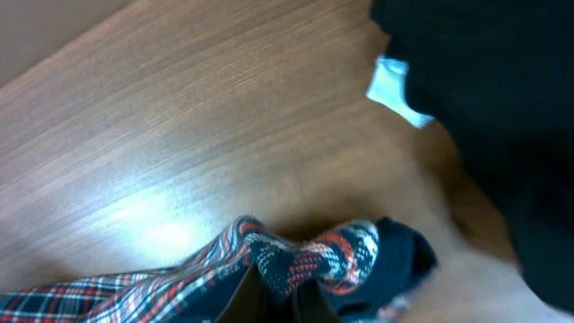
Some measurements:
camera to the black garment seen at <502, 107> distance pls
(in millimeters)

184 mm

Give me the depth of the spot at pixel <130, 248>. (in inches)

14.3 in

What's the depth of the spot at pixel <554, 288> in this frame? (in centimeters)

20.6 cm

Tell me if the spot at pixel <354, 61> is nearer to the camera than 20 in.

Yes

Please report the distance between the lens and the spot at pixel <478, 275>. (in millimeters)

272 mm

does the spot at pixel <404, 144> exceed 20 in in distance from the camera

No

